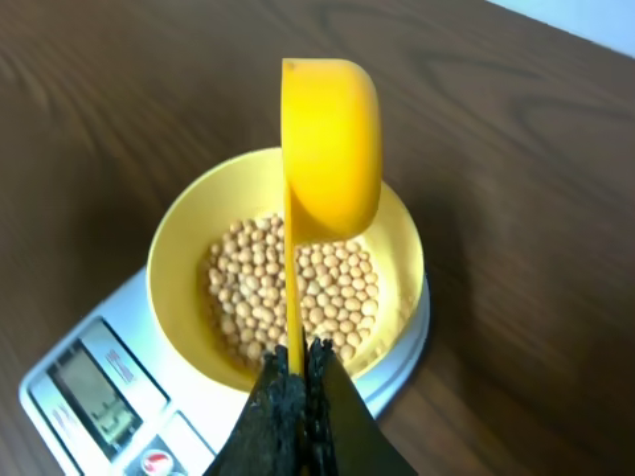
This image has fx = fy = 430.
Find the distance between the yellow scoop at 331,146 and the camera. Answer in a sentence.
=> The estimated depth of the yellow scoop at 331,146 from the camera is 12.2 cm.
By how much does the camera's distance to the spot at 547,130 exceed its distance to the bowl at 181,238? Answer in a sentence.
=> The additional distance from the camera to the spot at 547,130, beyond the bowl at 181,238, is 12.3 cm.
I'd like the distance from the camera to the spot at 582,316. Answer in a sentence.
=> Along the camera's viewing axis, the spot at 582,316 is 25.7 cm out.
